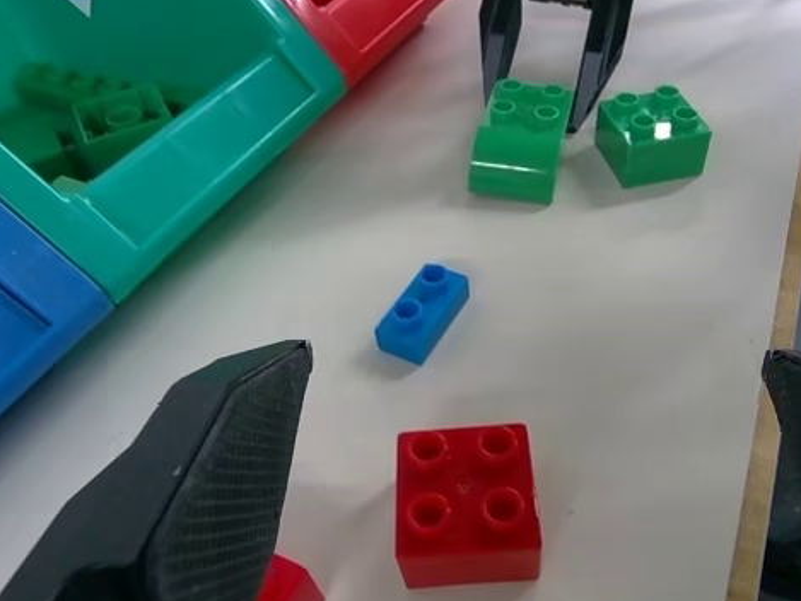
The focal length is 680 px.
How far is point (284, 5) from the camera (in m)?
0.26
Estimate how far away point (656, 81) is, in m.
0.29
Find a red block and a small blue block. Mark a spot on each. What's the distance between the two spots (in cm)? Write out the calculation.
Red block: at (465, 485), depth ≈ 14.9 cm
Small blue block: at (424, 313), depth ≈ 19.7 cm
Offset across the image ≈ 4.1 cm
Depth offset = 19.7 - 14.9 = 4.8 cm
Straight-line distance = sqrt(offset across the image^2 + depth offset^2) = sqrt(4.1^2 + 4.8^2) = 6.3 cm
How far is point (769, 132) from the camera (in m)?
0.26
